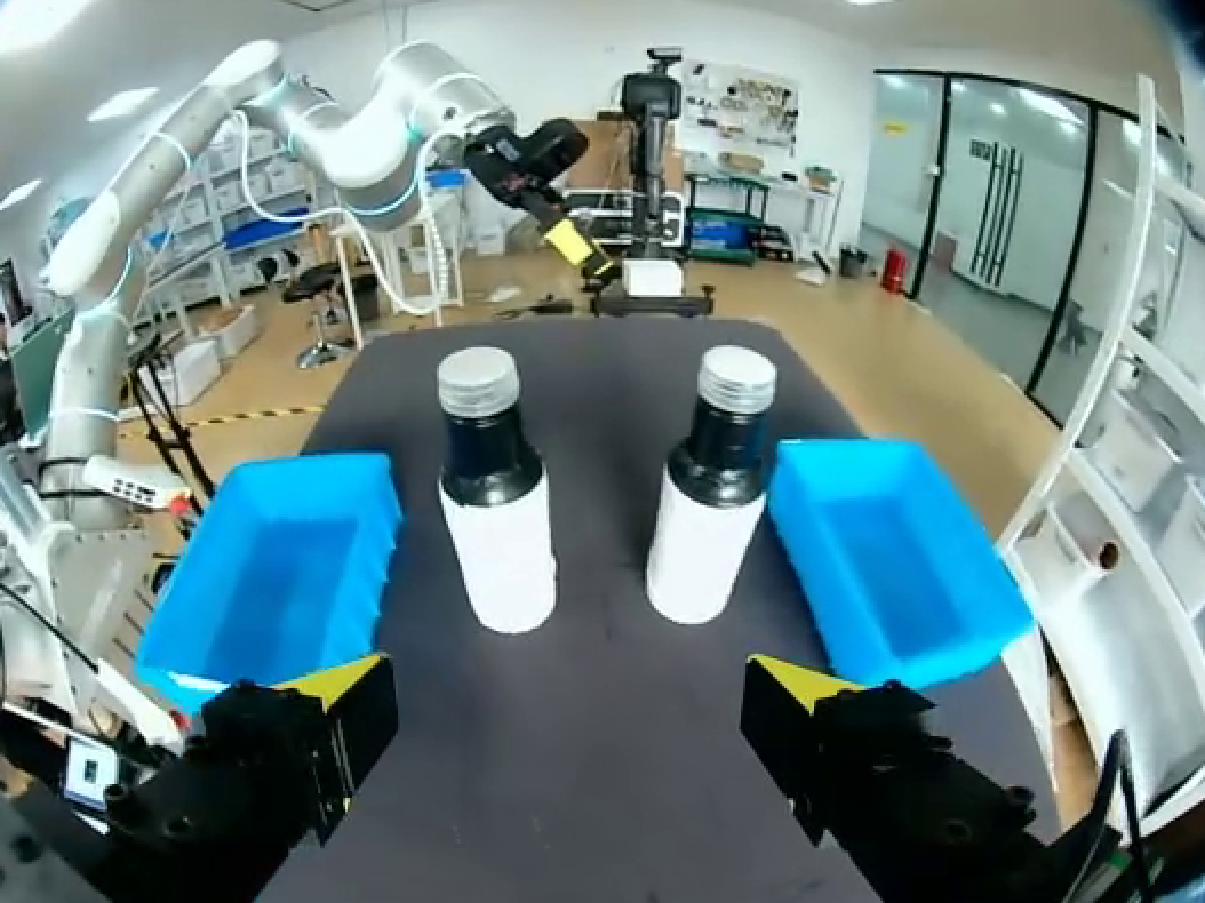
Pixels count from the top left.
Q1. With only leftward moves allowed in the camera's view, which of the grey cap at [476, 378] or the bottle at [712, 504] should be moved to close the gap between them?
A1. the bottle

Q2. If the bottle at [712, 504] is towed to the right on screen, is it being pulled toward the grey cap at [476, 378]?
A2. no

